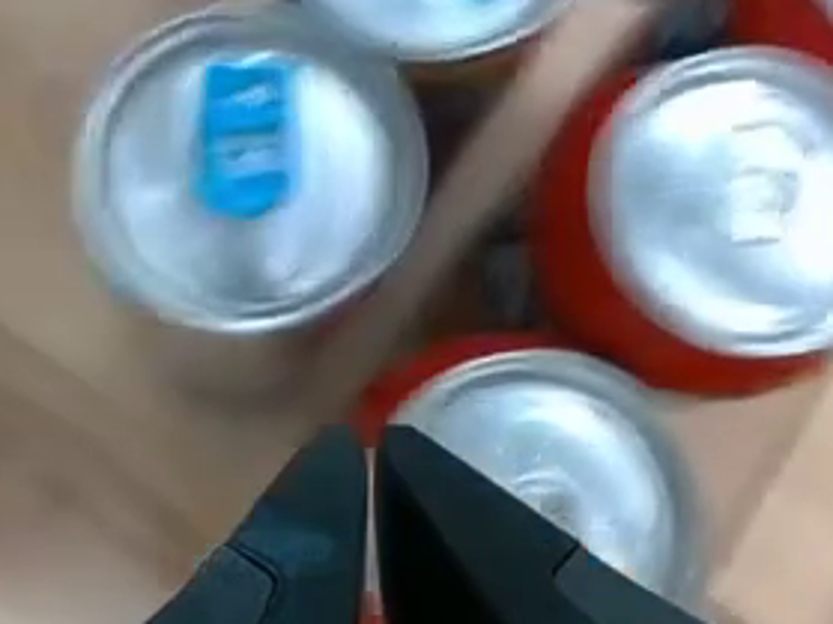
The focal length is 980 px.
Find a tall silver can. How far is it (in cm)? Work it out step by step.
Position in the image: (252, 147)
Opposite edges: (132, 303), (354, 49)
Size in pixels = sqrt((354 - 132)**2 + (303 - 49)**2) = 337 px
True size ~ 5.2 cm
Depth = focal length * true size / size in pixels = 980 * 5.2 / 337 = 15.1 cm
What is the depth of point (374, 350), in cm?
27.8
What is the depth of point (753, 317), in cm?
15.9
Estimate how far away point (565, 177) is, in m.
0.17
